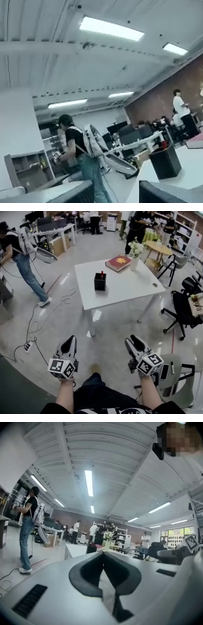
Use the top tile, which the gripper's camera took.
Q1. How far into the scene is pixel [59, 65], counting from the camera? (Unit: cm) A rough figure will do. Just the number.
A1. 290

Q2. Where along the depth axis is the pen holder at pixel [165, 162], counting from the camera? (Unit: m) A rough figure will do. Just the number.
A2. 0.47

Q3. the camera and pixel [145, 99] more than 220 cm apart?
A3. Yes

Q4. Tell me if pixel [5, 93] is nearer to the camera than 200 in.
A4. Yes

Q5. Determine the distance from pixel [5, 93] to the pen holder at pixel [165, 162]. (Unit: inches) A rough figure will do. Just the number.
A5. 128

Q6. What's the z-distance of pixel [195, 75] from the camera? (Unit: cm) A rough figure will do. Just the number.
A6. 398

